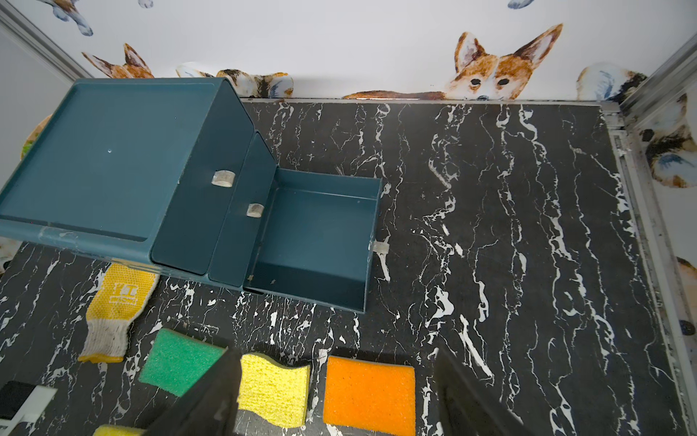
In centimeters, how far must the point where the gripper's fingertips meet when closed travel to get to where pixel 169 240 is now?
19.0

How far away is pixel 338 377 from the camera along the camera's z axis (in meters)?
0.324

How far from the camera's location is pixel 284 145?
50.3 cm

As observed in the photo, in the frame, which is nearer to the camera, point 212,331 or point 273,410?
point 273,410

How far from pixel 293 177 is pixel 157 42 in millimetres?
438

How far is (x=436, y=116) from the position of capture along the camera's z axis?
47.0cm

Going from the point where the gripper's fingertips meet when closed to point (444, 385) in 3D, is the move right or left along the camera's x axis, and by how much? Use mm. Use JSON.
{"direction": "right", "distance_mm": 35}

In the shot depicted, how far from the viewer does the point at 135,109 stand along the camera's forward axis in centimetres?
25.9

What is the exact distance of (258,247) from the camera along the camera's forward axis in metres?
0.419

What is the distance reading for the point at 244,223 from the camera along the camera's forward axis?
1.038ft

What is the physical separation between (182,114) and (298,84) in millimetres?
359

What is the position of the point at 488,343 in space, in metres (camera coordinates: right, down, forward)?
(0.203, 0.154, 0.329)

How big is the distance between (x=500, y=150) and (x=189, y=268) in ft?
1.616

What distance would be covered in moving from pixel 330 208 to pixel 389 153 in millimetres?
148

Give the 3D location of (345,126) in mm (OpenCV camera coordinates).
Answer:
(14, -179, 496)

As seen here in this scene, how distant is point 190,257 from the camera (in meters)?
0.234

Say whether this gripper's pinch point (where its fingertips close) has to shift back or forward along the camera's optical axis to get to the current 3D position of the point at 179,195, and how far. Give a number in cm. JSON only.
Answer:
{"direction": "forward", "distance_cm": 12.2}

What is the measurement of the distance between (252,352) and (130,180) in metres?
0.270

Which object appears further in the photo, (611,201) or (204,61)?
(204,61)

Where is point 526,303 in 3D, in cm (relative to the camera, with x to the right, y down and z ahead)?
(26.2, 10.7, 33.9)

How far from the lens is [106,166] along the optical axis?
0.780 feet

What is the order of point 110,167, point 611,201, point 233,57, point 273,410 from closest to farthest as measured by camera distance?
1. point 110,167
2. point 273,410
3. point 611,201
4. point 233,57

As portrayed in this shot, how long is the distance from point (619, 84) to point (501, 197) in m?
0.290

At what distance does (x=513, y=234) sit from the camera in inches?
14.70

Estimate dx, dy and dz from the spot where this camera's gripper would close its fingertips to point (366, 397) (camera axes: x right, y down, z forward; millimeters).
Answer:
(36, 159, 216)

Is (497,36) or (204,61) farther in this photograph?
(204,61)

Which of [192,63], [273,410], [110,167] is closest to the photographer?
[110,167]
